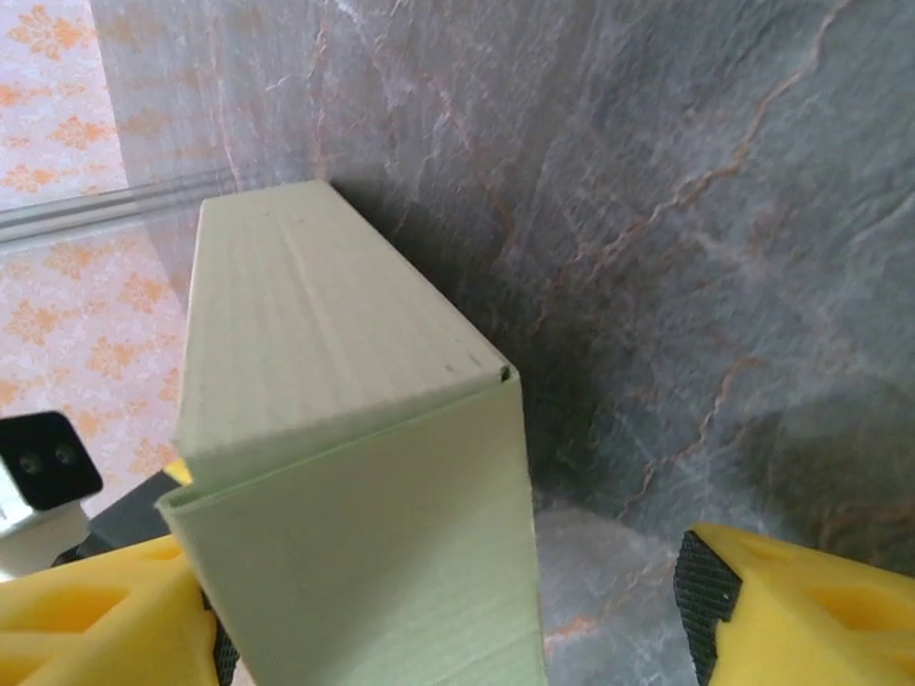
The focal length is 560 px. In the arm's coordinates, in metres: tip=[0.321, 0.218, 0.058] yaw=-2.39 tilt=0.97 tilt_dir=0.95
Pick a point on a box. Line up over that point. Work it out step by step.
Box: pixel (343, 470)
Spot straight below the gripper: (465, 548)
Offset right in the picture ≈ 0.000 m
Offset up in the picture ≈ 0.031 m
Picture right, in the arm's axes = (cos(yaw), sin(yaw)) = (cos(-2.39), sin(-2.39)) = (-0.731, -0.683)
Picture up, in the arm's axes = (-sin(yaw), cos(yaw)) = (0.683, -0.731)
Move = offset right × picture right + offset up × picture up = 0.000 × (-0.731, -0.683) + 0.031 × (0.683, -0.731) = (0.021, -0.023) m
Goal = tip + move = (0.321, 0.218) + (0.021, -0.023) = (0.342, 0.195) m
Length of the move = √(0.021² + (-0.023)²) = 0.031 m
Lined up already (within 0.02 m)? 0.031 ≥ 0.02, so no
